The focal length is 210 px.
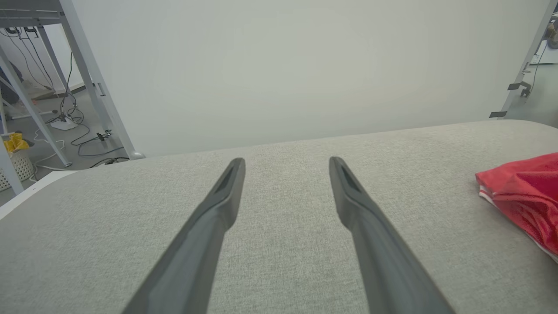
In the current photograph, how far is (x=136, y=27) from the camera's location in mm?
476

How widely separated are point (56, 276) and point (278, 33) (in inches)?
21.84

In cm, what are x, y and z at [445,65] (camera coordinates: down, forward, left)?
(-23.5, 57.5, -46.1)

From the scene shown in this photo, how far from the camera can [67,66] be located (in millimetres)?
2129

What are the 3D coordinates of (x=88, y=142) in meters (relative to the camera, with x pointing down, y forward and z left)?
(-0.045, 1.314, 1.215)

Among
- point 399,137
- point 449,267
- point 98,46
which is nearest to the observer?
point 449,267

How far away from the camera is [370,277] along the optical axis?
6.3 cm

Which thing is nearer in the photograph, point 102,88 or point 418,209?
point 418,209

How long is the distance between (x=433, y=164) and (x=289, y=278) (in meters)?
0.272

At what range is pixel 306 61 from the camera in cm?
54.5

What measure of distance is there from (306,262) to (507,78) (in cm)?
84.7

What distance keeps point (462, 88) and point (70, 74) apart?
3.248m

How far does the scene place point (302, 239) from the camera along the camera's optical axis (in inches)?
8.53

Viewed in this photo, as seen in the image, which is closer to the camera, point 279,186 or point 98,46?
point 279,186

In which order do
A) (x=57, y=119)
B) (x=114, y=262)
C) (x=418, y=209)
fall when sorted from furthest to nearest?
(x=57, y=119) → (x=418, y=209) → (x=114, y=262)

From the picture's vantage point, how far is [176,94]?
0.566 meters

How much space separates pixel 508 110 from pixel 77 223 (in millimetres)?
1118

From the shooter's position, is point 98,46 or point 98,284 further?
point 98,46

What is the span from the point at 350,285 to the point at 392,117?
0.593 metres

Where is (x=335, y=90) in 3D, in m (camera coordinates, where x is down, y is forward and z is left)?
(-0.166, 0.592, -0.158)

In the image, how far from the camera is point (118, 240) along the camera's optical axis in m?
0.228

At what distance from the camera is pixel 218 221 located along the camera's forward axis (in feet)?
0.237

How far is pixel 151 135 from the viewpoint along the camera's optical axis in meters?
0.627
